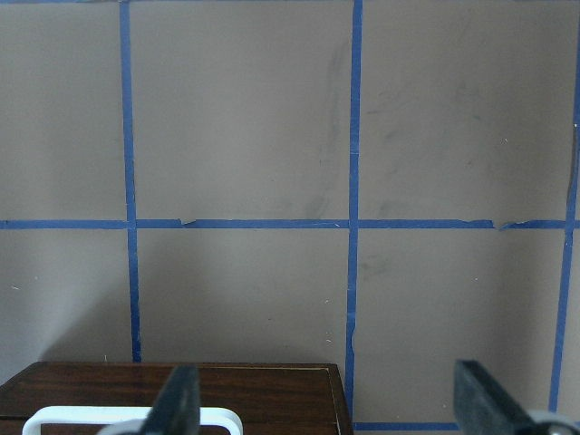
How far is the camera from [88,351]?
0.484 meters

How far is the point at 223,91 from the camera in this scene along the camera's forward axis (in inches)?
17.68

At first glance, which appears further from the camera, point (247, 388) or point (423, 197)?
point (423, 197)

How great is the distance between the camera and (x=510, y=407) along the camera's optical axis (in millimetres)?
113

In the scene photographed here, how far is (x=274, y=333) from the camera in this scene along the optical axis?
480mm

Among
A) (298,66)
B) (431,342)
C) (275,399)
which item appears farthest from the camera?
(431,342)

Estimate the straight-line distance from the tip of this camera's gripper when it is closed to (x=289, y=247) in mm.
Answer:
310

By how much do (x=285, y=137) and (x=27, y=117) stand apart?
0.282 metres

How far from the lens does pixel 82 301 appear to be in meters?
0.477

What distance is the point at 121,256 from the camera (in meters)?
0.470

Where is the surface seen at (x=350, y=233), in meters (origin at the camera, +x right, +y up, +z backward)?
(0.061, -0.021, -0.466)

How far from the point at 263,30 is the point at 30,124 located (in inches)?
10.73

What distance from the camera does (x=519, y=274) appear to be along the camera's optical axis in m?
0.471

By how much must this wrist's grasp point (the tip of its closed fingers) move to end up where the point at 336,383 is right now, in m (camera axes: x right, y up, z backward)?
(0.033, -0.117, -0.279)

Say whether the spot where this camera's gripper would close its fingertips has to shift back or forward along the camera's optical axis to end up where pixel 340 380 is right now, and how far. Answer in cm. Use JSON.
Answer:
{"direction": "forward", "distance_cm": 28.6}

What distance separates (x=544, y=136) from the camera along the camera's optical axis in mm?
453

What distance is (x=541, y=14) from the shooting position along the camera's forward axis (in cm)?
43.8

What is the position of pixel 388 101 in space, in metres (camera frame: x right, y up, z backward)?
(0.100, 0.122, -0.450)

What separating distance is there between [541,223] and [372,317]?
0.707 feet

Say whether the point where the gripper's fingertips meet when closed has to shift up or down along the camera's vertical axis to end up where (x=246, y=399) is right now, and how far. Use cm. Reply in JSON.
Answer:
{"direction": "down", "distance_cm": 11.9}

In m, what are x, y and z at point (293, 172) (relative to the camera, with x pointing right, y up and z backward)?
(-0.002, 0.046, -0.459)

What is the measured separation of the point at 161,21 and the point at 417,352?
1.512 feet

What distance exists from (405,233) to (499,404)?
1.179 ft

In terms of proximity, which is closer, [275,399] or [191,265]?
[275,399]

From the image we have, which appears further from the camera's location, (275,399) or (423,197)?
(423,197)

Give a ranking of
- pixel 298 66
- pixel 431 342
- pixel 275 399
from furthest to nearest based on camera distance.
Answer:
pixel 431 342
pixel 298 66
pixel 275 399

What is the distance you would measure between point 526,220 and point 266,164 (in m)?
0.295
